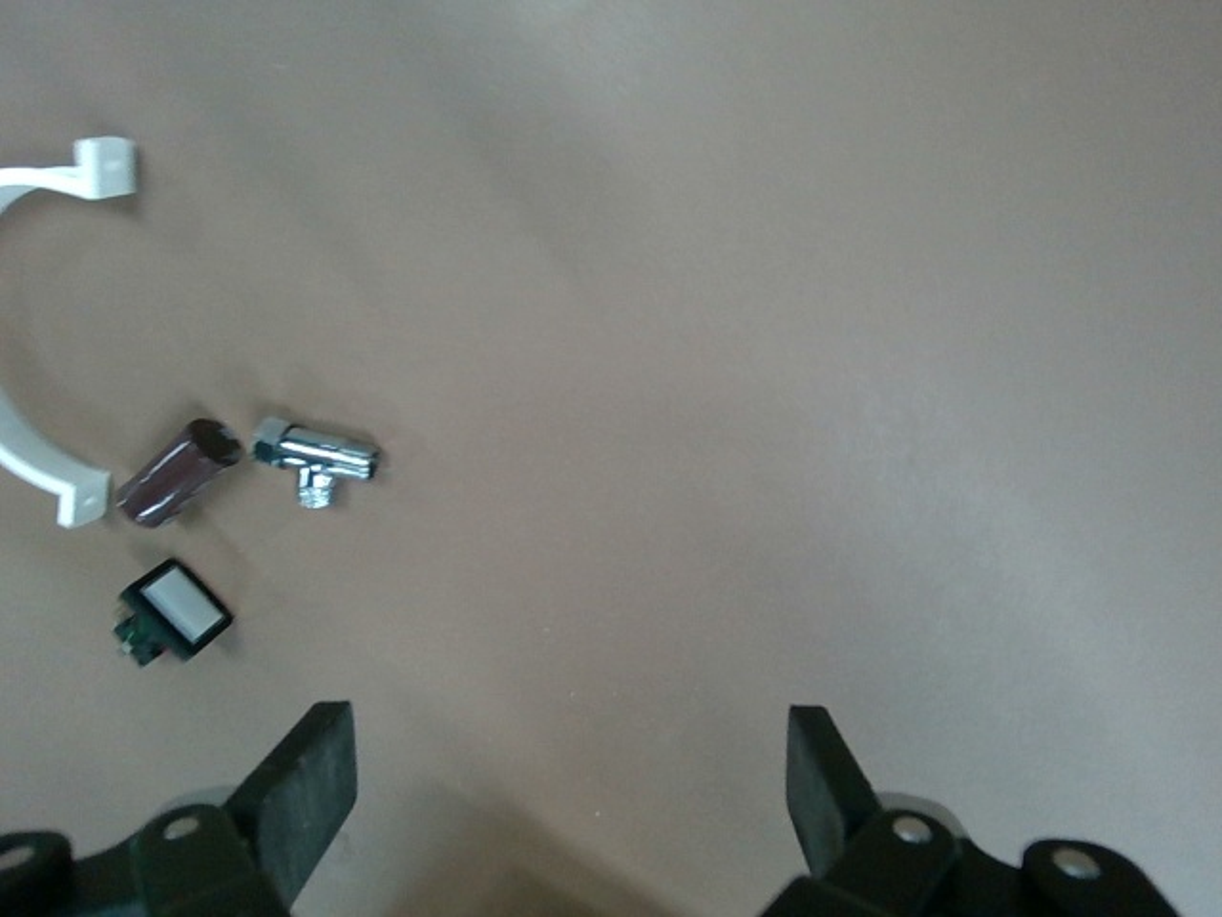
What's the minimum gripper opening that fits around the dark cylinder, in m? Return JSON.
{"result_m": 0.026}
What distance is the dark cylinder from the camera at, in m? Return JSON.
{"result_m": 0.366}
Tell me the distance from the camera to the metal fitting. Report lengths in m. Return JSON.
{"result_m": 0.365}
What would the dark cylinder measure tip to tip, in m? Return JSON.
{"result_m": 0.066}
